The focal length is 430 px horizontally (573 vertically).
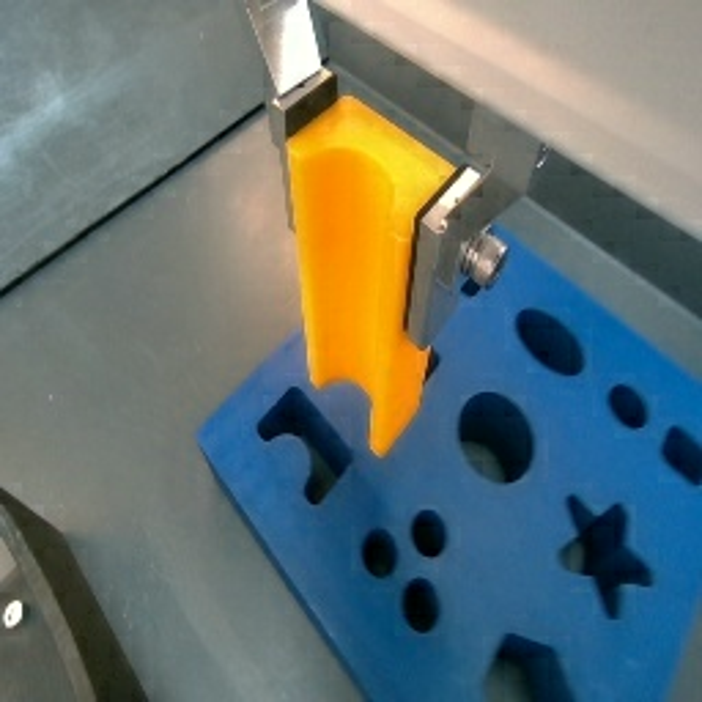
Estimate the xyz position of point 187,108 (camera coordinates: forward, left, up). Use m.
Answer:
(0.420, 0.154, 0.180)

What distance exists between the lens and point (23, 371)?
31.9cm

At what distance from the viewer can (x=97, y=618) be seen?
0.235 meters

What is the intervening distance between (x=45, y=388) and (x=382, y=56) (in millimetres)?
396

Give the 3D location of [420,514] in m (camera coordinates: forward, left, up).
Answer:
(0.228, -0.041, -0.065)

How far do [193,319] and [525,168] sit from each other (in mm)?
295

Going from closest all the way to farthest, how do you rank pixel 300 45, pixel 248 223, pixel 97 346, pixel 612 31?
pixel 612 31 → pixel 300 45 → pixel 97 346 → pixel 248 223

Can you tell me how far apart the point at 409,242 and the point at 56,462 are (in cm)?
28.6

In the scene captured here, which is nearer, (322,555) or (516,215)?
(322,555)

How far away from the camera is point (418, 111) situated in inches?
17.83

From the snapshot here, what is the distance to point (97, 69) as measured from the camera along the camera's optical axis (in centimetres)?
38.0

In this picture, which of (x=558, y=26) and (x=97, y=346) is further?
(x=97, y=346)

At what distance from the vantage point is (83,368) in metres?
0.320

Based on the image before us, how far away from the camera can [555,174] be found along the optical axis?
14.93 inches

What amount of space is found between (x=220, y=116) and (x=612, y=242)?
38.2 centimetres

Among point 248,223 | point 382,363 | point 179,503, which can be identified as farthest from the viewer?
point 248,223

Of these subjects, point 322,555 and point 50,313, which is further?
point 50,313

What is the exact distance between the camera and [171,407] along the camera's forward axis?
0.307m

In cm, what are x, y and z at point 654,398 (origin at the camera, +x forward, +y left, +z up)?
(25.5, -18.7, -2.2)

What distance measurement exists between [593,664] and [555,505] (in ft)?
0.184

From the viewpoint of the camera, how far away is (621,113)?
0.208ft

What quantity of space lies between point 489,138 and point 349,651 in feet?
0.575

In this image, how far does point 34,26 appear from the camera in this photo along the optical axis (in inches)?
14.09
